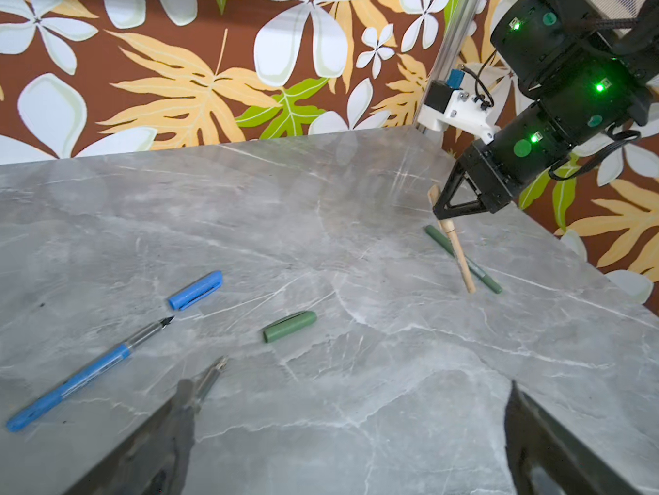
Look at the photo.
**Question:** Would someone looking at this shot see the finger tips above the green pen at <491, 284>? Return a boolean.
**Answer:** False.

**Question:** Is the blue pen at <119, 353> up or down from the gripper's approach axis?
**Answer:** Move down.

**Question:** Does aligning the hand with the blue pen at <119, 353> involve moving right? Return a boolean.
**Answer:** false

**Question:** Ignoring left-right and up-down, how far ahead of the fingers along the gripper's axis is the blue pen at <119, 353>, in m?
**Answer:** About 0.141 m, forward only.

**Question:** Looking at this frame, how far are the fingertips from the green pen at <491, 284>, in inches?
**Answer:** The green pen at <491, 284> is 16.9 in away.

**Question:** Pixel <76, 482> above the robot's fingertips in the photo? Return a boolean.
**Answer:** False.

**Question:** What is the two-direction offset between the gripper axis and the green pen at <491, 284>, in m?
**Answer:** Go 0.206 m right and 0.193 m down.

